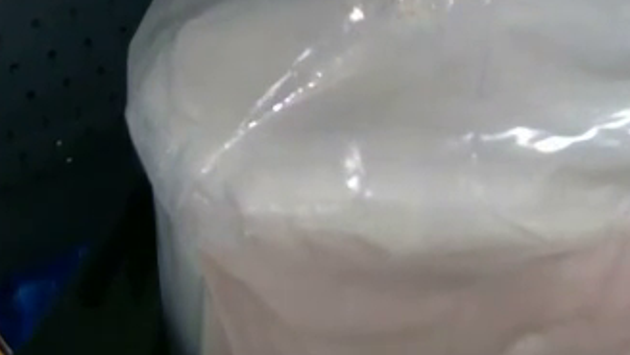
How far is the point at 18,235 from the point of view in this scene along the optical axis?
0.447 meters

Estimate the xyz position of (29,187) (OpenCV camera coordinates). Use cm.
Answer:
(-21.0, 0.6, 47.0)

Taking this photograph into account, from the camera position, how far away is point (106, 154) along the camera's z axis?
1.580 feet

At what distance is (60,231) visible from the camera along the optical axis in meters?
0.448

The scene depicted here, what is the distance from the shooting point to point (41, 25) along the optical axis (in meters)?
0.396

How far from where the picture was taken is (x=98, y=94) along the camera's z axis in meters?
0.446

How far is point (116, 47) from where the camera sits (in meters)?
0.426

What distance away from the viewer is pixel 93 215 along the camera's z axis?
454mm

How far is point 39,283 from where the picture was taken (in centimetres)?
36.3

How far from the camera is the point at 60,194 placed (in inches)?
18.30
